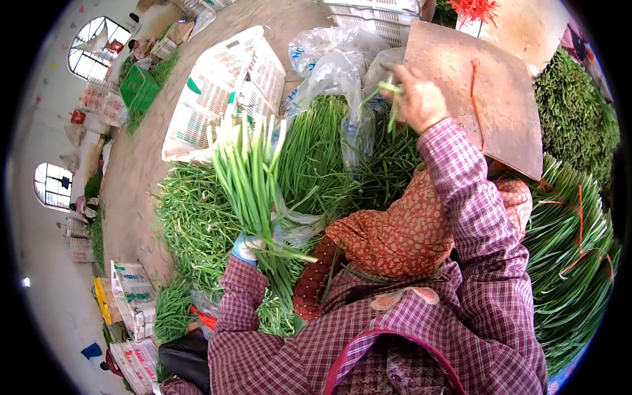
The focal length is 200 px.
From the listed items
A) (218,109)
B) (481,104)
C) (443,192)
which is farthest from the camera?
(218,109)

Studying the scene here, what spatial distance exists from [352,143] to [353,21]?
0.663 metres

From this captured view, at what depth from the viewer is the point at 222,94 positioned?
0.967 m

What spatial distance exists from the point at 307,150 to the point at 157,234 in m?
1.078

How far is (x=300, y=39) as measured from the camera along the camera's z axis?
2.433 feet

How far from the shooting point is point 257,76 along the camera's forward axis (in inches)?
28.73

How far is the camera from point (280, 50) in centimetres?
105.4

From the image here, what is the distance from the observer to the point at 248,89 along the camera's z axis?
2.240 feet

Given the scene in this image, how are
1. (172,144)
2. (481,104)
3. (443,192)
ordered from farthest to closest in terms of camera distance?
(172,144)
(481,104)
(443,192)

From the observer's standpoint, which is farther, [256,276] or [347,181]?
[347,181]

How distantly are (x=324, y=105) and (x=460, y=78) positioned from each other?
51.6cm

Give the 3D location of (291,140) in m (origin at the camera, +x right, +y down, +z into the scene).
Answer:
(-0.102, -0.204, 0.758)

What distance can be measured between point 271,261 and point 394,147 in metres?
0.551

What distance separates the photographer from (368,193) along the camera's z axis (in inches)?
24.41

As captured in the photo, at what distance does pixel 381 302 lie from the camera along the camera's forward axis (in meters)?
0.255

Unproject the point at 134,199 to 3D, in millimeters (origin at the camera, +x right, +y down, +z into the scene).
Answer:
(-1405, 46, 1066)

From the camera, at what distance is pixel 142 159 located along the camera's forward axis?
1.150 m

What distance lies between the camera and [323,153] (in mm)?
725

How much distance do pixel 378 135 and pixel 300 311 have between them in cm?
66.7

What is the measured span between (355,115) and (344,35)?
1.328ft

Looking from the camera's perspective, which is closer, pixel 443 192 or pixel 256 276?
pixel 443 192

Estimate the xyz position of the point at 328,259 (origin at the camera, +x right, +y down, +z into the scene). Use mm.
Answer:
(25, 162, 476)

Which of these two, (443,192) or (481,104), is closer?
(443,192)
